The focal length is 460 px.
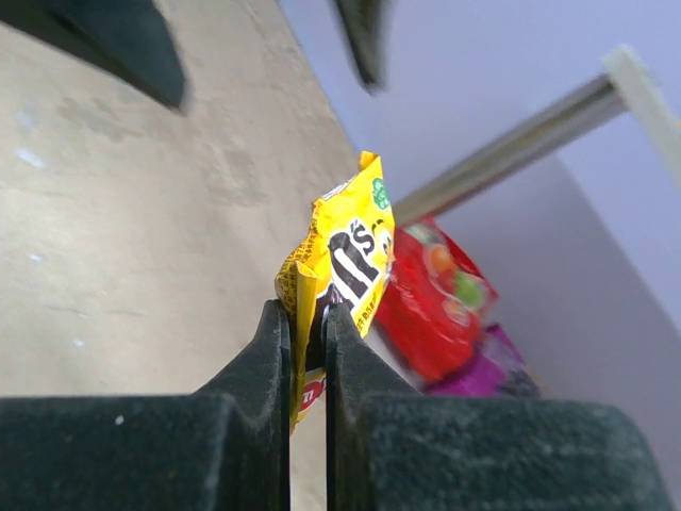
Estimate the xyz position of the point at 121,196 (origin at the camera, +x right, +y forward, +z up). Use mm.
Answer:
(-195, 400, 52)

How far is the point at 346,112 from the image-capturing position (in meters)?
0.735

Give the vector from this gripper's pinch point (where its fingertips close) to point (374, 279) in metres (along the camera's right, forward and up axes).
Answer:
(0.023, 0.035, 0.008)

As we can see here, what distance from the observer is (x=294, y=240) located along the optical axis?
1.746 ft

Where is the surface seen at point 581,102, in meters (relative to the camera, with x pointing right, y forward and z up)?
(0.163, 0.322, 0.104)

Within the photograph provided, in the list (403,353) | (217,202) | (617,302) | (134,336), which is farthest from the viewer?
(617,302)

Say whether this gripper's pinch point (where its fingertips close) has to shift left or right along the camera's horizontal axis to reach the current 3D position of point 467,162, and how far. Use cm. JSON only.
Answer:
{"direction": "right", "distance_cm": 11.1}

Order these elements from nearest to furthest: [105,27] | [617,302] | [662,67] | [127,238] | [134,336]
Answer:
[105,27]
[134,336]
[127,238]
[662,67]
[617,302]

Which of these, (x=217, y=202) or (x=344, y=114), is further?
(x=344, y=114)

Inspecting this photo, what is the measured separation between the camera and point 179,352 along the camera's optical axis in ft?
1.232

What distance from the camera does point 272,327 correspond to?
116 mm

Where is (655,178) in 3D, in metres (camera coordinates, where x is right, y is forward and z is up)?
(0.354, 0.536, 0.087)

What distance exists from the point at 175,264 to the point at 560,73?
495 mm

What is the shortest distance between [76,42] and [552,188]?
0.572 metres

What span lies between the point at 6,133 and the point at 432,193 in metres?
0.348

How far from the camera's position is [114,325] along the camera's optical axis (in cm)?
34.8

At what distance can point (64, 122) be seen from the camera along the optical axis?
0.389 metres

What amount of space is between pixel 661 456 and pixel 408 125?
1.771 feet

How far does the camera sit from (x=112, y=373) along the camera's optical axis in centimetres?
33.3

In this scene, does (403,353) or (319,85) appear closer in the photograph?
(403,353)

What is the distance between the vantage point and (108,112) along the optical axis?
0.426 m

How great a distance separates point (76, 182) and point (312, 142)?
0.339m

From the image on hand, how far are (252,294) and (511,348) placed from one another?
291mm

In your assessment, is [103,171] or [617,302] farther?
[617,302]

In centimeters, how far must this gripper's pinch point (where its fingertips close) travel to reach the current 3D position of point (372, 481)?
11.7

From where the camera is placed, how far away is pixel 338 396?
0.245ft

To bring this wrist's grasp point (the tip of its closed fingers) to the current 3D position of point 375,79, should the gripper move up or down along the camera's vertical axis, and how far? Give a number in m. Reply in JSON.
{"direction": "up", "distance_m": 0.078}
